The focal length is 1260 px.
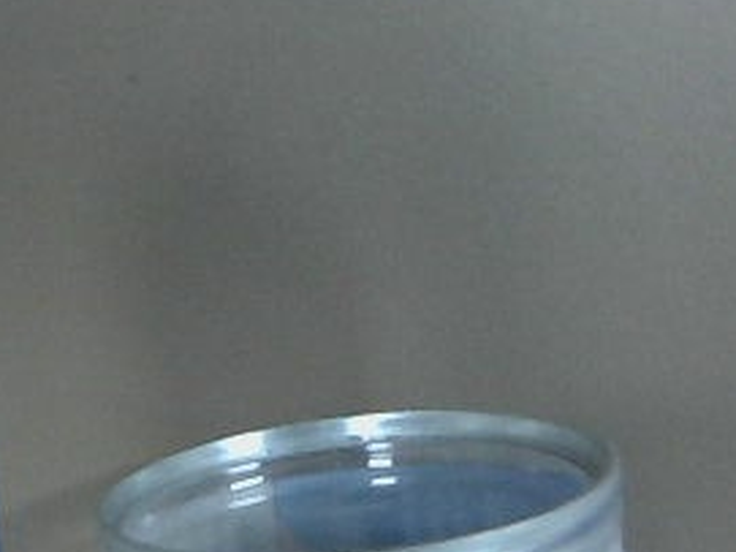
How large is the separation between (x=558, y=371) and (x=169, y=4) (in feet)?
0.321

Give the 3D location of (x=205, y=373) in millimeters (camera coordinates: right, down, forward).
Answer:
(-28, 17, 220)

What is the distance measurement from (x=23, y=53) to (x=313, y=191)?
0.056 metres

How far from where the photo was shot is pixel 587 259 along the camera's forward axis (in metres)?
0.241

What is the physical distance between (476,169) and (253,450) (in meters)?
0.064

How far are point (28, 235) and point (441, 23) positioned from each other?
0.083m

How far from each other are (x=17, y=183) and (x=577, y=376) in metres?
0.108

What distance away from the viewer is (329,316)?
0.226 meters

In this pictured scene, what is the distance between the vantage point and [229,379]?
221mm

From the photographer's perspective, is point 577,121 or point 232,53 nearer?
point 232,53

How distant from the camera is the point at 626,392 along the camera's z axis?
0.245m

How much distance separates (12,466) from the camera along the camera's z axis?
21.1cm

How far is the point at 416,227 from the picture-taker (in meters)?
0.230

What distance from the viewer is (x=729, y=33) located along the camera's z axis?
0.809 feet

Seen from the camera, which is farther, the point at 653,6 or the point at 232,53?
the point at 653,6

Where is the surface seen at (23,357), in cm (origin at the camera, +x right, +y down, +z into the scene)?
(-5.8, 1.4, 21.0)

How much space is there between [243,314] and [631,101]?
0.084 metres

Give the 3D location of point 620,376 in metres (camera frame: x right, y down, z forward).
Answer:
(0.047, 0.018, 0.244)

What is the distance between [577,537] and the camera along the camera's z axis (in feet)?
0.676

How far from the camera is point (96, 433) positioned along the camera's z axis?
0.704 feet
